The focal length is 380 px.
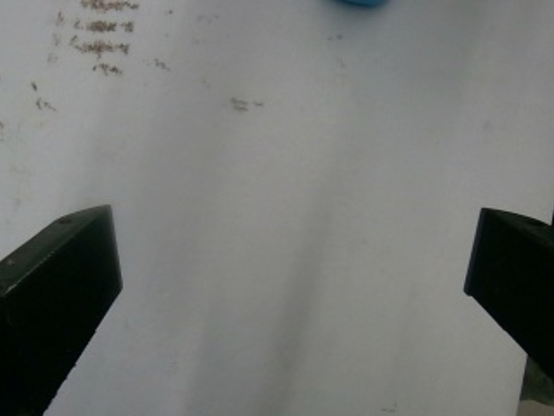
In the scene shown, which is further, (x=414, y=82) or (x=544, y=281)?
(x=414, y=82)

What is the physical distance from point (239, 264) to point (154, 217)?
0.047m

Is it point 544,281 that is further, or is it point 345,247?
point 345,247

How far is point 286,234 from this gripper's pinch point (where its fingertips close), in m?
0.071

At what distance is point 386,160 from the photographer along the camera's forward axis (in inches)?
7.45

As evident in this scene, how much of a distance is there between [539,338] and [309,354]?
12.0 cm

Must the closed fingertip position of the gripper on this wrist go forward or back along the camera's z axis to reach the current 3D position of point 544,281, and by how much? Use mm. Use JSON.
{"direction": "back", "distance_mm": 38}

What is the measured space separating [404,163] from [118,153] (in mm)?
141

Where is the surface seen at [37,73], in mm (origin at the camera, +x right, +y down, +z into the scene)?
(-120, -67, 180)

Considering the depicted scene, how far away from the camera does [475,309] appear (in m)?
0.189

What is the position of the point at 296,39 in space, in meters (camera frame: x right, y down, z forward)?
(0.010, -0.085, 0.189)

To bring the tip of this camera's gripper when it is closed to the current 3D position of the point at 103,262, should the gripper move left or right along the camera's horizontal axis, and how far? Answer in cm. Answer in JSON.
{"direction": "left", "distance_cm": 4.3}

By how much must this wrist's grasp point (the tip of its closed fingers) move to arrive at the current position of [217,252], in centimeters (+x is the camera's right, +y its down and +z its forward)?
(-3.2, 1.4, 6.8)

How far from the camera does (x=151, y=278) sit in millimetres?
180

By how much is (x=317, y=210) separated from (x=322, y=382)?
83mm

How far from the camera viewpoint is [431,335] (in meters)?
0.187

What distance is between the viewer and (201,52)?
0.609 feet

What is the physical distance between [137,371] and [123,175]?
9.6cm

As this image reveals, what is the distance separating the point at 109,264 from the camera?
8.8 centimetres

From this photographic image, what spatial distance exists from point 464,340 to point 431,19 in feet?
0.526

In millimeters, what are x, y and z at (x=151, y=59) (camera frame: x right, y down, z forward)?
(-63, -74, 184)

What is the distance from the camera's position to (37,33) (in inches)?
7.13

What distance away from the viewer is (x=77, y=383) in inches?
6.91

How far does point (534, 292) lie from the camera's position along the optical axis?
0.079m

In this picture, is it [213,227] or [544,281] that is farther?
[213,227]
